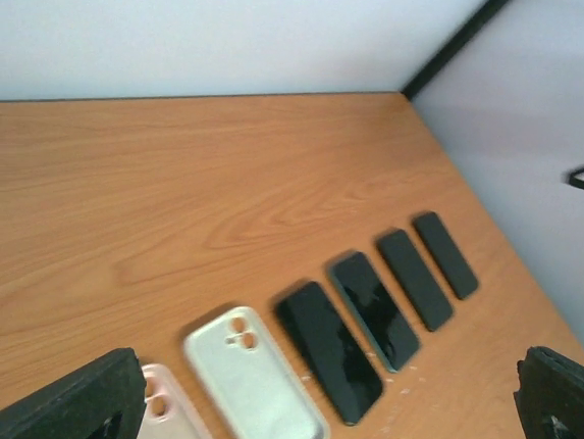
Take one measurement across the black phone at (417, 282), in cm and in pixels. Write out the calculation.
Physical size ≈ 14.5 cm
Endpoints: (387, 234), (443, 323)
Size in the image = √((443 − 387)² + (323 − 234)²) = 105 px
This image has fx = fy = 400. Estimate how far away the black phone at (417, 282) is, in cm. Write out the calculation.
Depth = focal length × physical size / size in the image = 400 × 14.5 / 105 = 55.2 cm
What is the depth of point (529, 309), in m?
0.707
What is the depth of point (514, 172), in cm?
80.3
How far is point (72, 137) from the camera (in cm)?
39.2
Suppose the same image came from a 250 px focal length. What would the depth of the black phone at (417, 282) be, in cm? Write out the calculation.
Depth = focal length × physical size / size in the image = 250 × 14.5 / 105 = 34.5 cm
